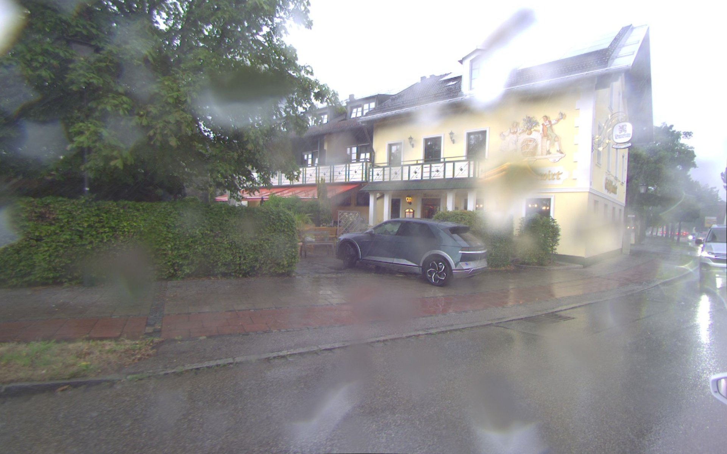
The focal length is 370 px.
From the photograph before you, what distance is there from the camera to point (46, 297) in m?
6.21

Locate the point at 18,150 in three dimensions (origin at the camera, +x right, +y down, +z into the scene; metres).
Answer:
(-6.39, -1.41, 6.85)

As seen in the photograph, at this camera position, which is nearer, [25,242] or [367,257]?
[25,242]

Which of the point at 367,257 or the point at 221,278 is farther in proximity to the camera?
the point at 367,257

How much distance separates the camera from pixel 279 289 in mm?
8793

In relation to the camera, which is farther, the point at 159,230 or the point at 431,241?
the point at 431,241

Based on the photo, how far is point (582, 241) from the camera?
14.3m

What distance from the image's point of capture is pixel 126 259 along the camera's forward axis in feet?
24.7

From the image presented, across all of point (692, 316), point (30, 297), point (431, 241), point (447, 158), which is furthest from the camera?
point (447, 158)

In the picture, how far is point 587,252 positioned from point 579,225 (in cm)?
127

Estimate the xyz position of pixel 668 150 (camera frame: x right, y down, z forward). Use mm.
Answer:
(21181, -5335, 26094)

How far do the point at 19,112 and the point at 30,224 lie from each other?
245 centimetres

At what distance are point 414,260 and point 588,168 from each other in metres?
9.01

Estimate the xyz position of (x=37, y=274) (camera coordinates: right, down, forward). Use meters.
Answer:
(-6.04, 0.79, 6.85)

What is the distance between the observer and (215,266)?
847 centimetres

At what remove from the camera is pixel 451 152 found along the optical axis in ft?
57.8

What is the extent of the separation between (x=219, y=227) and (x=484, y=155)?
12.3 m

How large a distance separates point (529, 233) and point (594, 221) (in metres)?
4.67

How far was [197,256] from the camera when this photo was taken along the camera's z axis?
8.09 metres

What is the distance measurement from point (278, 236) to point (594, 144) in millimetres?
13328

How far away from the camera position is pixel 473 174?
15.8 metres

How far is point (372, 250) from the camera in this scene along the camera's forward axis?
10.6 m

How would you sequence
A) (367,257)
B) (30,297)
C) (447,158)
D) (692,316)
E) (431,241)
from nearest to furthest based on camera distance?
(30,297)
(692,316)
(431,241)
(367,257)
(447,158)
